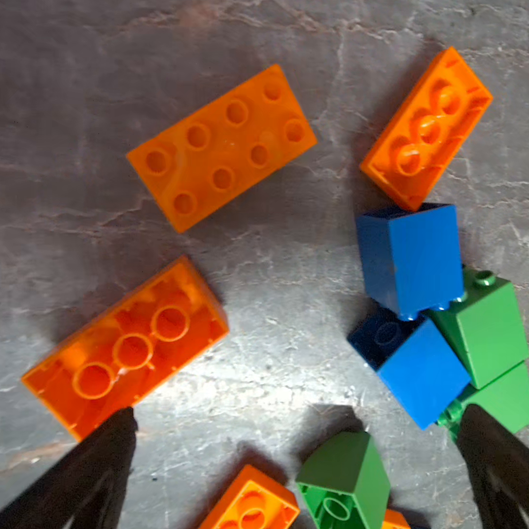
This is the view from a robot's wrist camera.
Which word wrongly describes where the blue brick at (409,243) is relative to the orange brick at (166,322), right or left?
(1) left
(2) right
Answer: 1
Scanning sideways across the image, starting from which edge, right or left, would the orange brick at (166,322) turn up later?
(1) left
(2) right
Answer: 2
Which half of the photo could you skip when looking for the green brick at (344,486), left or right?
(1) right
(2) left
Answer: 2
